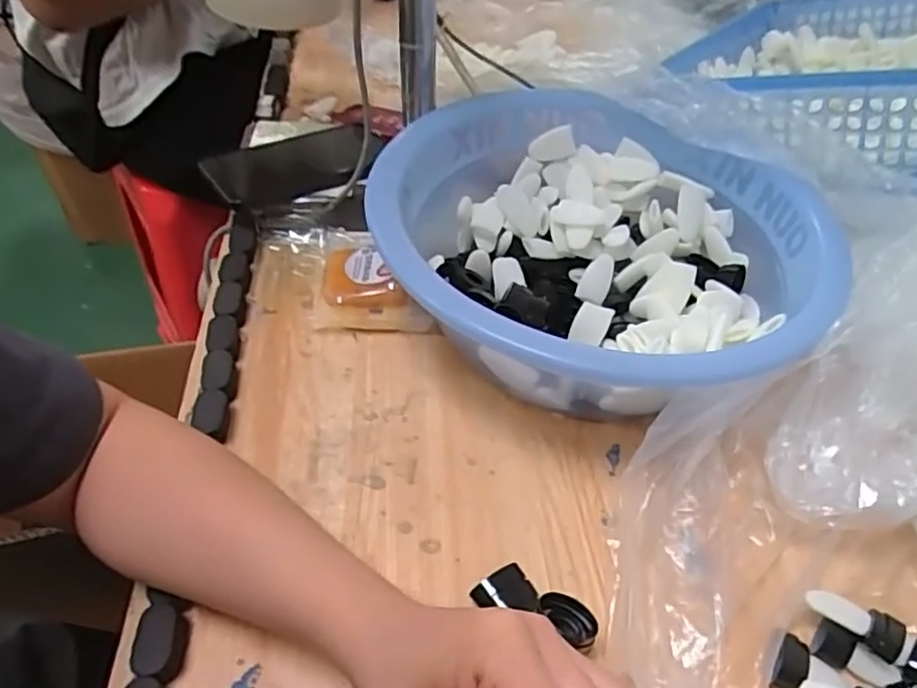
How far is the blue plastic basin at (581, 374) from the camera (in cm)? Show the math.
Endpoints: (374, 163), (820, 343)
Actual size ≈ 37.2 cm
Apparent size = √((820 - 374)² + (343 - 163)²) = 481 px
Focal length ≈ 630 px
Depth = focal length · actual size / apparent size = 630 · 37.2 / 481 = 48.7 cm
